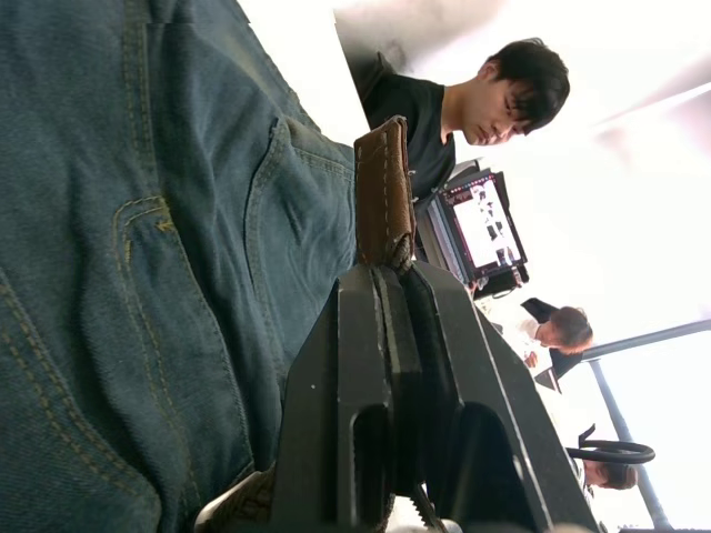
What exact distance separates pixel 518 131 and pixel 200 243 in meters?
0.965

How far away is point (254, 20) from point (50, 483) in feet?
1.591

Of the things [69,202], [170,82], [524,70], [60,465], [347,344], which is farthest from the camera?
[524,70]

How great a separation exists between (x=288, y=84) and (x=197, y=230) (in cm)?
30.1

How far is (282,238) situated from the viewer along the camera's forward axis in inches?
13.25

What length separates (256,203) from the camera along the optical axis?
0.301m

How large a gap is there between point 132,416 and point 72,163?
10.8 centimetres

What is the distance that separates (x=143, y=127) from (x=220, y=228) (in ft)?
0.209

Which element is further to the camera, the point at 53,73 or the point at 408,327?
the point at 53,73

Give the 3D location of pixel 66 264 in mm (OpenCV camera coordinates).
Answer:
(-109, 0, 165)

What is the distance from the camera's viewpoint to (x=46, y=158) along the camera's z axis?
175 millimetres

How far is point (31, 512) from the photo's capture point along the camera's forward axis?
126mm

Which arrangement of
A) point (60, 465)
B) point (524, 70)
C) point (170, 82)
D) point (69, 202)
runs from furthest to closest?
point (524, 70) → point (170, 82) → point (69, 202) → point (60, 465)

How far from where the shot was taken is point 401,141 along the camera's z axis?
0.111 metres

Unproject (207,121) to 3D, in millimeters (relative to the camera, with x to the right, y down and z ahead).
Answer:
(-83, -81, 248)

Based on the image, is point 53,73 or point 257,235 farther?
point 257,235

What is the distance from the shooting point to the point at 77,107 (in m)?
0.192

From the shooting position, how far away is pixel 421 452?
6.5 centimetres

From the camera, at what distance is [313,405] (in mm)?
59

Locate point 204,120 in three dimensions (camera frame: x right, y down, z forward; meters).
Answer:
(-0.084, -0.081, 0.247)

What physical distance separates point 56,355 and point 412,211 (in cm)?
13.1

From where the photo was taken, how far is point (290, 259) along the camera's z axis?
0.341m

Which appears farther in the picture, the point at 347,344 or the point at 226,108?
the point at 226,108
